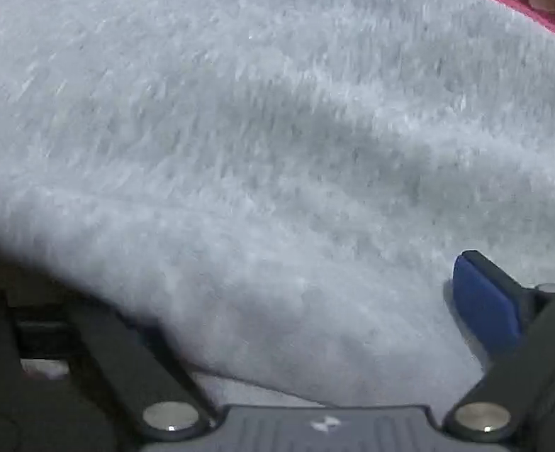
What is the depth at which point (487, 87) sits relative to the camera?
17.0cm

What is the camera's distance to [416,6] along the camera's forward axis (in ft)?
0.594

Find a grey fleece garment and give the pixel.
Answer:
(288,123)

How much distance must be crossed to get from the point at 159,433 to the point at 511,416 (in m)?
0.042

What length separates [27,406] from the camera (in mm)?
58

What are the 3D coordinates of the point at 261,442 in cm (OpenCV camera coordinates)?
(-0.2, 2.5, 5.7)

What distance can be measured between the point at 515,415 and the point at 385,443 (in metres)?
0.016

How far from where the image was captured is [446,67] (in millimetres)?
172

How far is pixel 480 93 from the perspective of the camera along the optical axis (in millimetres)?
170

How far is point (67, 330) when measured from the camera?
8.0cm

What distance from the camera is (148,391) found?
0.216ft

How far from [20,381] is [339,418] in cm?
4.1

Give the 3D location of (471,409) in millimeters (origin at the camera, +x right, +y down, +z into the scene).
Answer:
(23, 23, 59)

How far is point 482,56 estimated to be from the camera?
0.173 metres
